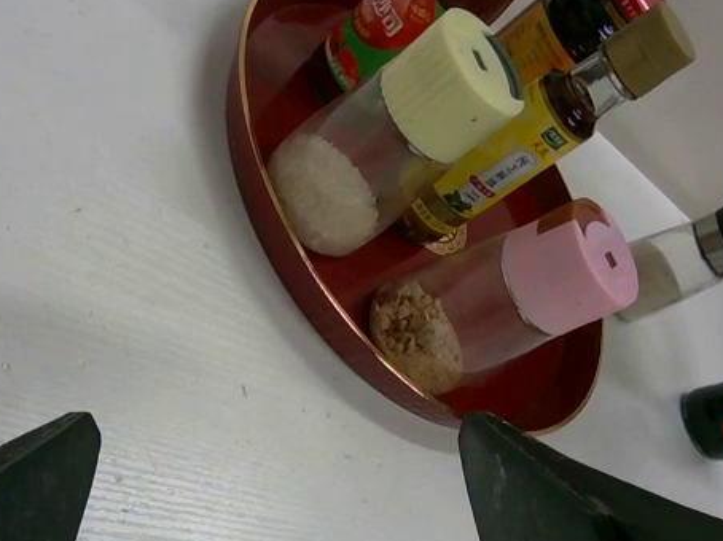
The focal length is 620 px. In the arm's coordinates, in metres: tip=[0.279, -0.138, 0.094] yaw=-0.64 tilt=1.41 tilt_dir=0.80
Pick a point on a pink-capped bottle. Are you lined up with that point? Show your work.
Pink-capped bottle: pixel (486, 304)
Where the gripper would land if it went straight down: (126, 496)
Gap right in the image ≈ 0.119 m
Gap up in the image ≈ 0.087 m
Image right, in the arm's axes = (cos(yaw), sin(yaw)) = (cos(-0.64), sin(-0.64)) = (0.802, -0.597)
Image up, in the arm's axes = (-sin(yaw), cos(yaw)) = (0.597, 0.802)
Move = gap right × image right + gap up × image up = 0.119 × (0.802, -0.597) + 0.087 × (0.597, 0.802) = (0.147, -0.001) m
New position = tip + move = (0.279, -0.138) + (0.147, -0.001) = (0.426, -0.139) m
Distance to move = √(0.147² + (-0.001)²) = 0.147 m
Lined up (within 0.02 m)? 0.147 ≥ 0.02, so no
